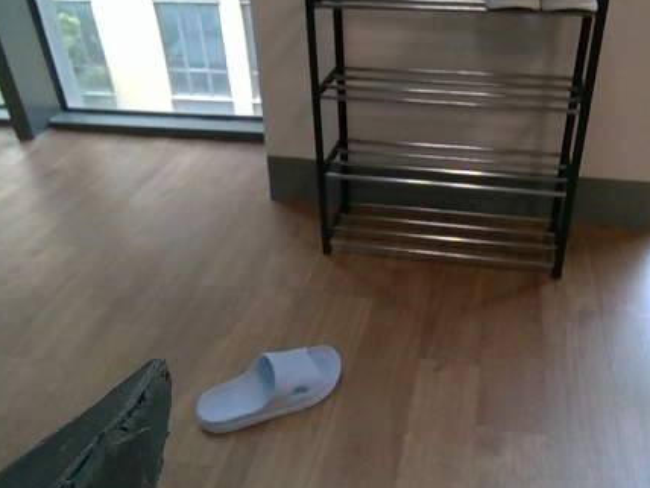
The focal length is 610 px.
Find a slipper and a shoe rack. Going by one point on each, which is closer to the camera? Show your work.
Slipper: pixel (283, 382), depth ≈ 85.3 cm
Shoe rack: pixel (444, 230), depth ≈ 130.6 cm
Comparison: 85.3 < 130.6
Closer: slipper
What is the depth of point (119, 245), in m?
1.263
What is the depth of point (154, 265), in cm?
119.9
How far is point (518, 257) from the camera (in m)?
1.230
